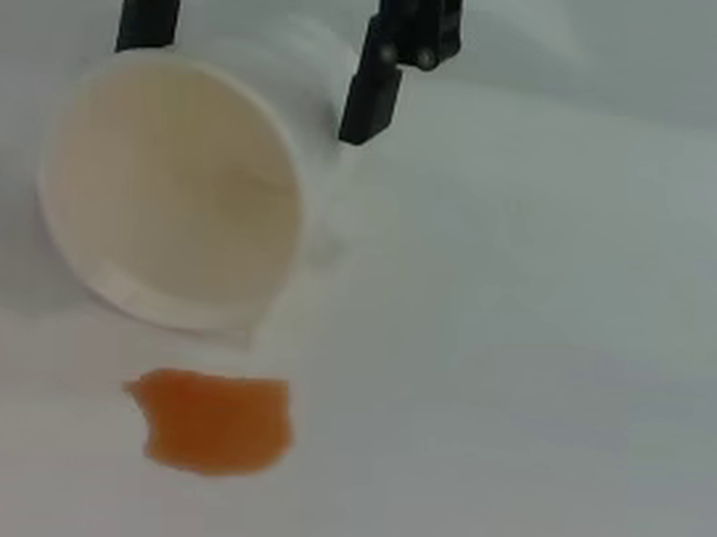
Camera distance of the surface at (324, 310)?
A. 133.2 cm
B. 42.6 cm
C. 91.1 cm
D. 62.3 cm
B
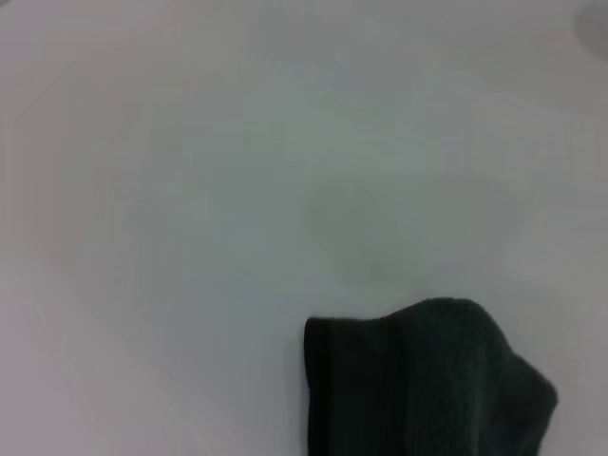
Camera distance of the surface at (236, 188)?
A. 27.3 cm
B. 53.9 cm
A
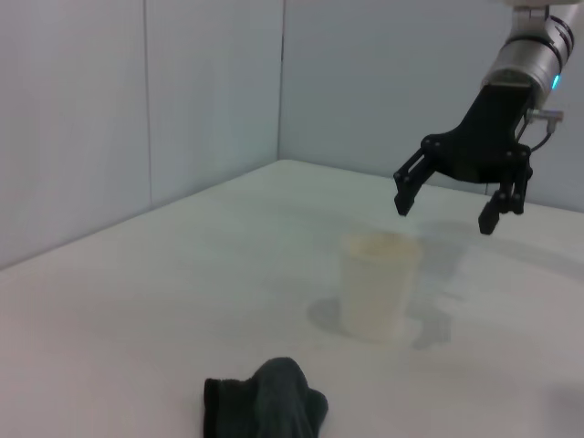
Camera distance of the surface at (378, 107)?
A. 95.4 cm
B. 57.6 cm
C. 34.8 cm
A
